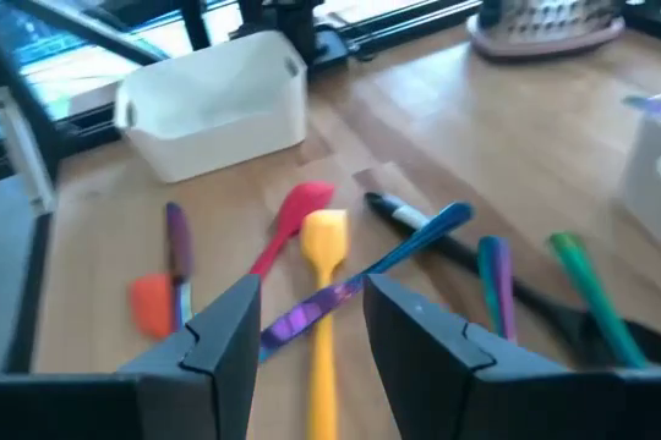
how far ahead along the gripper direction is the red spatula near [293, 210]
(in centimetres) Return JSON. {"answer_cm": 25.4}
With respect to the gripper, is the yellow spatula near [323, 264] located on the left or on the right? Return JSON. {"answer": "right"}
how far forward must the claw go to be level with the yellow spatula near [323, 264]
(in centimetres) Return JSON. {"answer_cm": 19.3}
